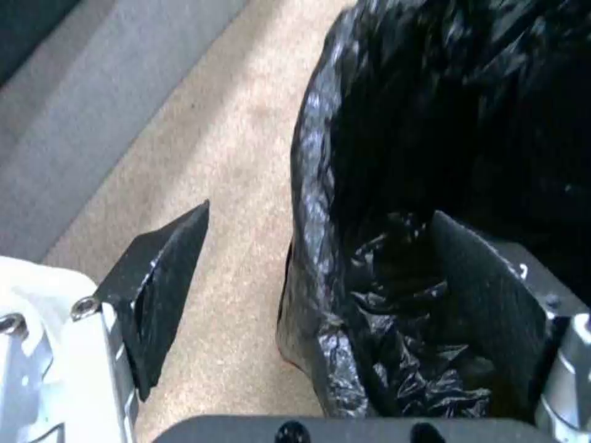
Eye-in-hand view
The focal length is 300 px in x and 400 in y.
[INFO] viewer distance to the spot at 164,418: 13.3 inches
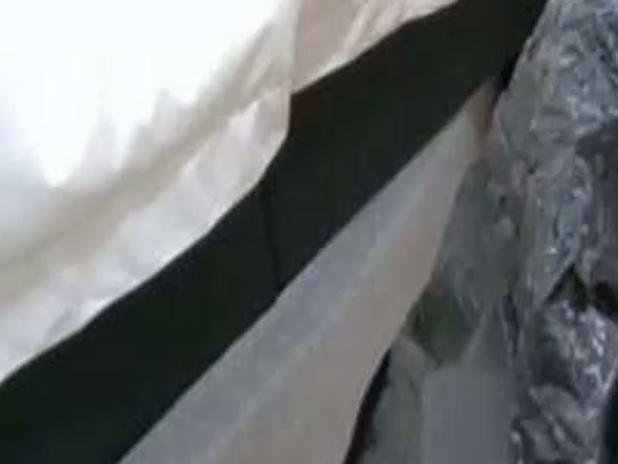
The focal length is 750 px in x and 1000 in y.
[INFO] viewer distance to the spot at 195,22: 15.6 inches
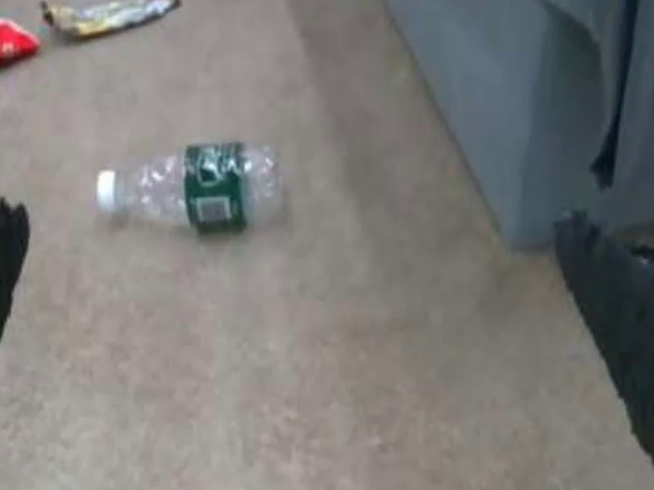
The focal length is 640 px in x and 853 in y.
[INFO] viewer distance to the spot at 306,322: 21.0 inches
